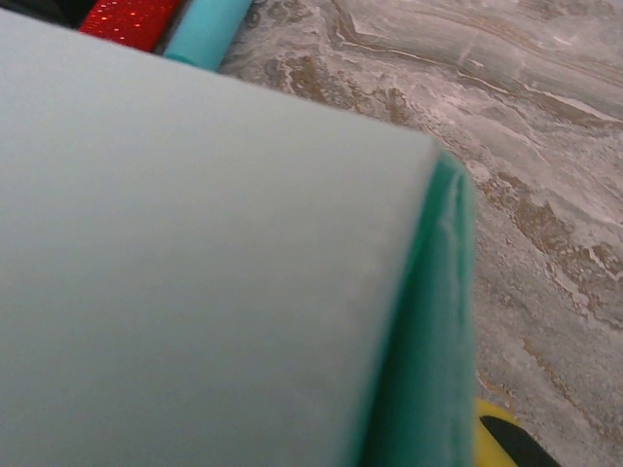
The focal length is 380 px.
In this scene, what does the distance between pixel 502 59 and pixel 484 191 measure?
110mm

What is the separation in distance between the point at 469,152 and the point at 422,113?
0.133 feet

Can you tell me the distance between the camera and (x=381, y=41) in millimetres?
276

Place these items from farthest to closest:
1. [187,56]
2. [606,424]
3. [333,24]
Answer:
[333,24] > [187,56] > [606,424]

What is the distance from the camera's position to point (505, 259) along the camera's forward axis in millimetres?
221

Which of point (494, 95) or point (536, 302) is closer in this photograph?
point (536, 302)

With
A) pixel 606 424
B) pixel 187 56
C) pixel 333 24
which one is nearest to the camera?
pixel 606 424

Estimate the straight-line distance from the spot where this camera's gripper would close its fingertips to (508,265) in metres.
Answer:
0.170

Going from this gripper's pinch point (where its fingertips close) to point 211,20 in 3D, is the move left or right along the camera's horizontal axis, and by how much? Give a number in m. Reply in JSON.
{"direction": "left", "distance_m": 0.066}

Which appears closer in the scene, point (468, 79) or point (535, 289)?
point (535, 289)

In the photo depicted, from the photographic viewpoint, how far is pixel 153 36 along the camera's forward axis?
24.9cm

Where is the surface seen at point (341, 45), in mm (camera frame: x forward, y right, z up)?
(274, 21, 137)

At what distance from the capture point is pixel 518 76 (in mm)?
268

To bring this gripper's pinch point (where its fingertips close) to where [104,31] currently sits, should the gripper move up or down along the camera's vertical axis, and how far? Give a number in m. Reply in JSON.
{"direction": "up", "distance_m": 0.159}

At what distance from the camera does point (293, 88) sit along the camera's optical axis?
260mm

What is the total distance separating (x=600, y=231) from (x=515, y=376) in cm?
10.6

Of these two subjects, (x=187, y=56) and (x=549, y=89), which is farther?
(x=549, y=89)

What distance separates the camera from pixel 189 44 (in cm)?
23.4

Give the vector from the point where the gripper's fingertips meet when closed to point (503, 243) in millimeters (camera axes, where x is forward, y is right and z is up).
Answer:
(131, 112, 30)

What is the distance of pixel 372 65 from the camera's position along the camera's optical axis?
26.8 centimetres

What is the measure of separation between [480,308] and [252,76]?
0.210 metres

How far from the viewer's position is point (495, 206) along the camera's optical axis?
0.232 m

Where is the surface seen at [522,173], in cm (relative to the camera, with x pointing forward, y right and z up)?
(24.0, 13.3, 3.8)

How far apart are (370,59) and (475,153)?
10.0cm

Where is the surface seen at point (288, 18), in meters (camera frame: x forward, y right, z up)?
(0.282, -0.018, 0.161)

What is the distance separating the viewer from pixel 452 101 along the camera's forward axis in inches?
10.19

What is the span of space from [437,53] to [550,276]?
17.2 cm
